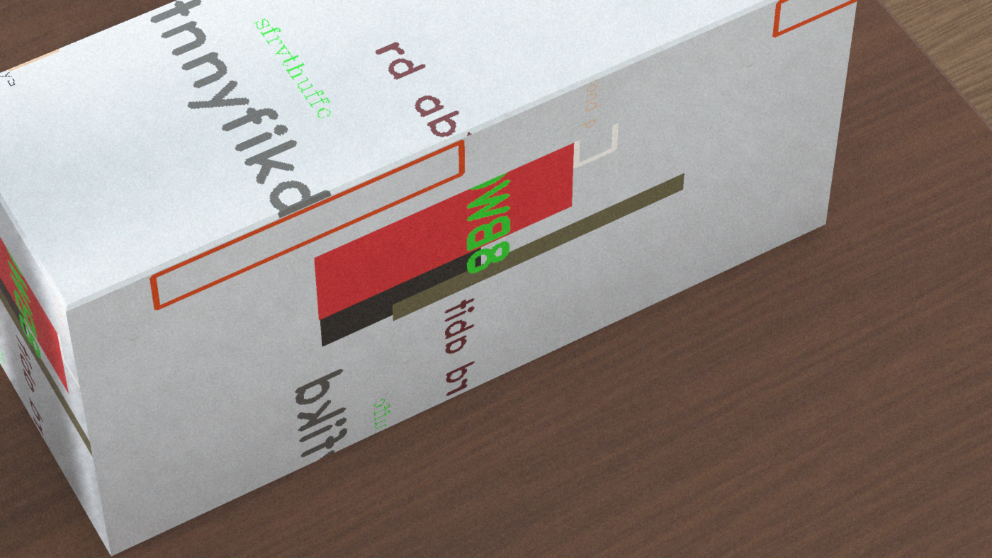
* **spatial distance the spot at 895,279 to the spot at 267,493 (mm):** 151
* **the spot at 15,62 distance from lens (mm):** 750
* **camera range to the spot at 419,304 (mm):** 658
* **depth of the spot at 895,279 (mm):** 712
* **estimated depth of the spot at 534,255 (mm):** 667
* **the spot at 267,493 z distance from camera (mm):** 678
